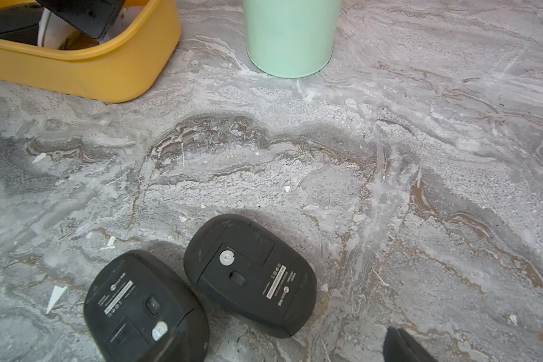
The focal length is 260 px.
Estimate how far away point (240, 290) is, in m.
0.175
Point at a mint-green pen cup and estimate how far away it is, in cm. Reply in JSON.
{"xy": [291, 1], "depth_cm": 23.6}
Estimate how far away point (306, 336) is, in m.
0.191
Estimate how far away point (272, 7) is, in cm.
24.4
